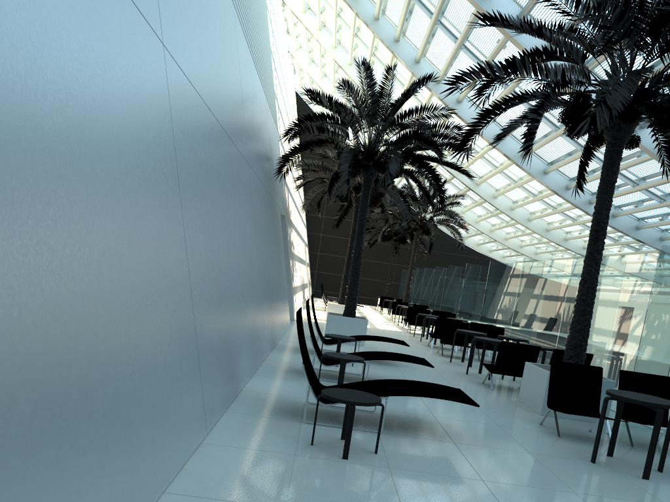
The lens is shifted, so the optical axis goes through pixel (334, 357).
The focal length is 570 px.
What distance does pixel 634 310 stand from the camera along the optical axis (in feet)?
30.7

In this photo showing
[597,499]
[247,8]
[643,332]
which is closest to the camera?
[597,499]

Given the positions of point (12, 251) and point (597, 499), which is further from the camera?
point (597, 499)

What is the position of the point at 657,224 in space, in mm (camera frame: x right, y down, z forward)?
(10539, -4330, 18618)

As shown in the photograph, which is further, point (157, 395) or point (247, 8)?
point (247, 8)

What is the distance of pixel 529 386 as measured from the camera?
8877 millimetres

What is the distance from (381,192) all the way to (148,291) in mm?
16765

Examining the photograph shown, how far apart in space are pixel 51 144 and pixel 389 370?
27.7ft

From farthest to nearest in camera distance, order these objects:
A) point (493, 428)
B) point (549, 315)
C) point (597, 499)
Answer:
point (549, 315) → point (493, 428) → point (597, 499)

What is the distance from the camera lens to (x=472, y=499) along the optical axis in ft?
14.6

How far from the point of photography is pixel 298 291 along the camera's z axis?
72.3ft

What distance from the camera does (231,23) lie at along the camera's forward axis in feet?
28.9

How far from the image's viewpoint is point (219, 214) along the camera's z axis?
21.5 ft

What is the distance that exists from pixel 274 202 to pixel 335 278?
24.6 meters

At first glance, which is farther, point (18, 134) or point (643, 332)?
point (643, 332)

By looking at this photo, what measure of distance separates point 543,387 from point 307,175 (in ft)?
41.0

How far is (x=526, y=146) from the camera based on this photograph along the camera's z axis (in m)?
7.22

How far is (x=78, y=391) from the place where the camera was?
2623 millimetres

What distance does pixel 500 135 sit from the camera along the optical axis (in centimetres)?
1024

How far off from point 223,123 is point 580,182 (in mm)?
6504

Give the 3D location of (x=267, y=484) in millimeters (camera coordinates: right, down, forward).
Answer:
(-489, 927, 4159)

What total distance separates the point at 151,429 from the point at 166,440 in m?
0.31

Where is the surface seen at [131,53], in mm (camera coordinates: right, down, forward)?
(-1353, -2025, 3798)
